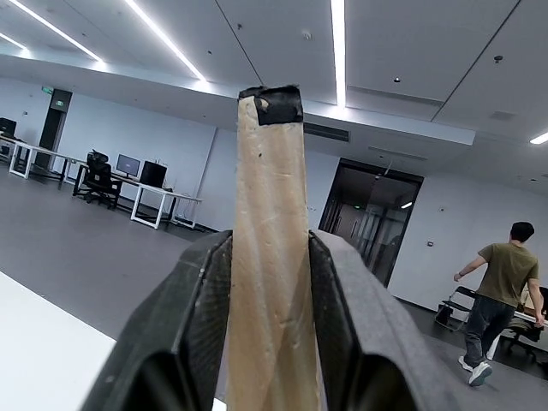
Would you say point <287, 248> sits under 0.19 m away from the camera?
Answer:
yep
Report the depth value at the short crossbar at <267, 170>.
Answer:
0.094 m
